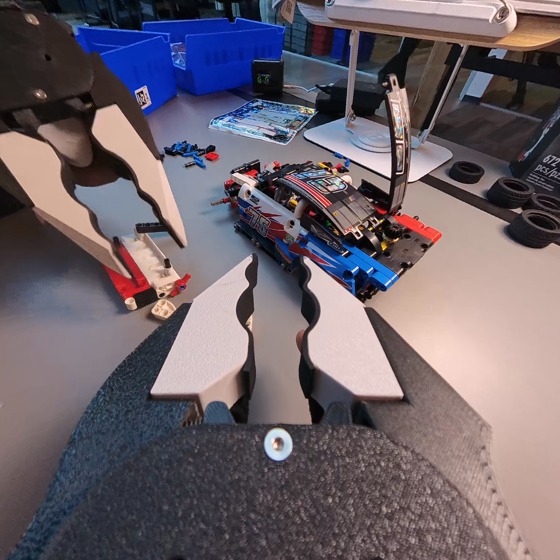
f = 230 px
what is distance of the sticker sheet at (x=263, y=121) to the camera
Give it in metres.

0.46 m

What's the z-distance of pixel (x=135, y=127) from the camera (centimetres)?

16 cm

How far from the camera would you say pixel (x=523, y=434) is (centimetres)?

16 cm

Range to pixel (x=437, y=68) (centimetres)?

186 cm

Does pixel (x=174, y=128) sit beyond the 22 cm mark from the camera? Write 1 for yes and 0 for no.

1

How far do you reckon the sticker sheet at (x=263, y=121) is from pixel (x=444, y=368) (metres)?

0.50 m

